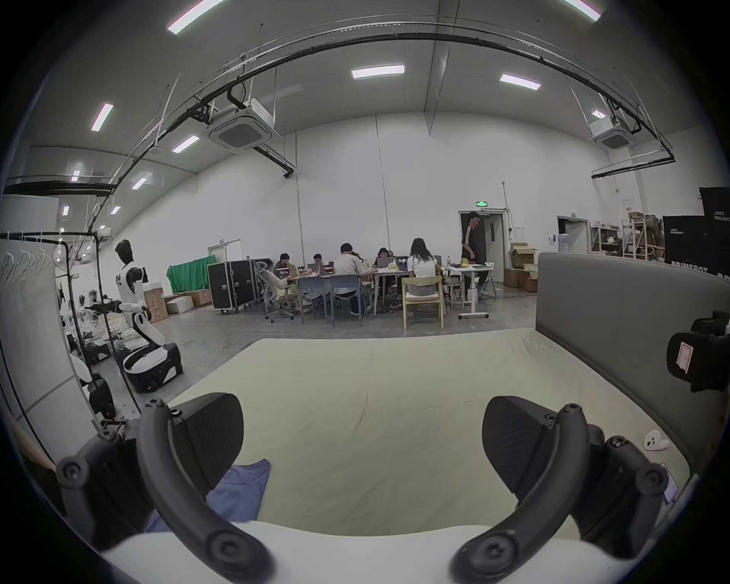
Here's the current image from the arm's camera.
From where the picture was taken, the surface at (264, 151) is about 4.0 m away.
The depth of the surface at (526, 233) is 5.2 m.
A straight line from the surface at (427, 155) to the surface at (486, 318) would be 4.9 m long.
